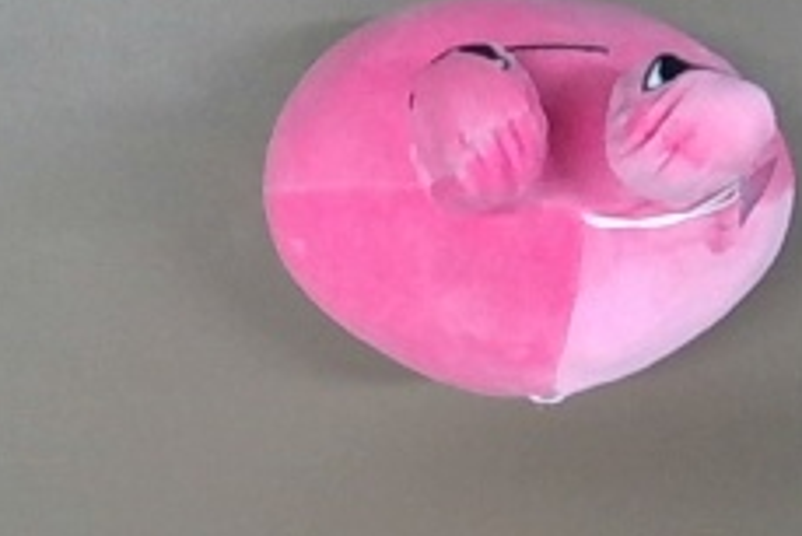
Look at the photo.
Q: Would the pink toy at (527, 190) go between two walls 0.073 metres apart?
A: no
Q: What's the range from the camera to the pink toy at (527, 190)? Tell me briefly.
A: Depth: 0.396 metres.
